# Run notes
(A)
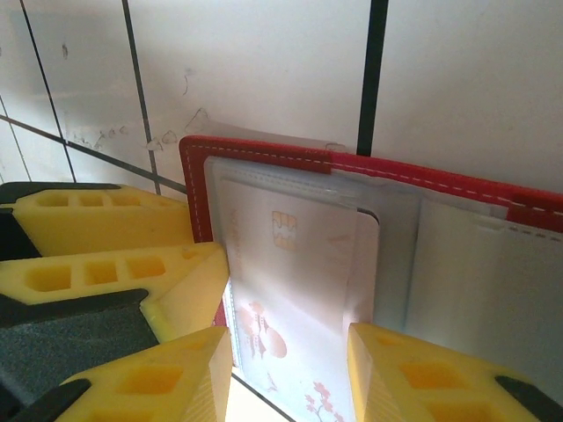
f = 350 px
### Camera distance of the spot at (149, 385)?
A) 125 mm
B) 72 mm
B

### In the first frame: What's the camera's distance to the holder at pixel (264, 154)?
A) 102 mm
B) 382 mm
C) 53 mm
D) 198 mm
A

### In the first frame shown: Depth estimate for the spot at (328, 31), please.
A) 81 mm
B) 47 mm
A

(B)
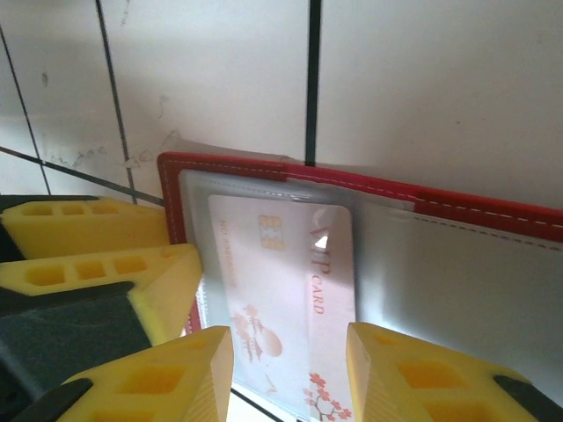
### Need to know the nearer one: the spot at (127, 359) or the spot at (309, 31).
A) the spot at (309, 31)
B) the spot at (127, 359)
B

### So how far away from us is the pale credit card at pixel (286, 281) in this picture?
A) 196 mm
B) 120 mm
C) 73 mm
B

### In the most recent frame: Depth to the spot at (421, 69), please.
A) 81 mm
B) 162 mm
A

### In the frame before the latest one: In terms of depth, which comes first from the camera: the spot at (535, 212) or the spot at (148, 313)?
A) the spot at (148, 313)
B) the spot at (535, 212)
B

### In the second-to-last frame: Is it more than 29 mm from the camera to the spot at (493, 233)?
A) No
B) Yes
B

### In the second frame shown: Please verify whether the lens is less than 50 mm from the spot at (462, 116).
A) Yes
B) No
B

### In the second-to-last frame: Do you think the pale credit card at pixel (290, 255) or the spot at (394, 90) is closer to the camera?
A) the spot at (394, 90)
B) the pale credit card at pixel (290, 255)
A

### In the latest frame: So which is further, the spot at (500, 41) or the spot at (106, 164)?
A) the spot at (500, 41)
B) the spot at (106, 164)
B

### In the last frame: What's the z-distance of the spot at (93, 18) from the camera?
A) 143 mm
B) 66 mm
A

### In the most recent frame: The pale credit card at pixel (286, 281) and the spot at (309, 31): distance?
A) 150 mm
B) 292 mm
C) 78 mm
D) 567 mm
C

